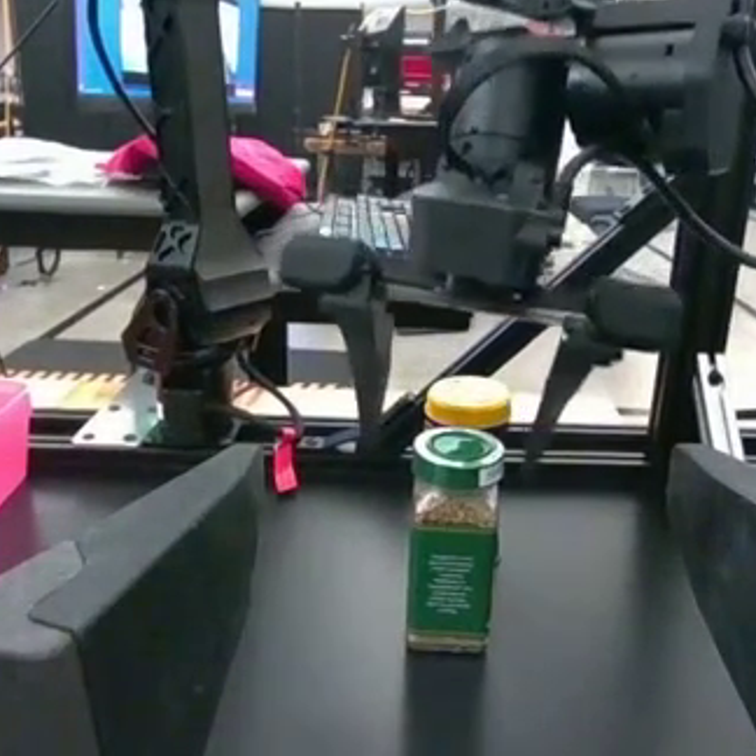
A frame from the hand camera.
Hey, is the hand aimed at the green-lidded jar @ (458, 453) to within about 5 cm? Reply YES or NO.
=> NO
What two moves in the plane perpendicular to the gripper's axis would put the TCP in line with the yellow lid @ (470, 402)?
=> right by 2.6 cm and down by 11.7 cm
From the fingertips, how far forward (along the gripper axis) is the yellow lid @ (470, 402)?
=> 28.4 cm
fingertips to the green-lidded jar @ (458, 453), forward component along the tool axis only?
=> 22.6 cm
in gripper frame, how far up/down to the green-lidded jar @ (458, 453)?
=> down by 11.8 cm
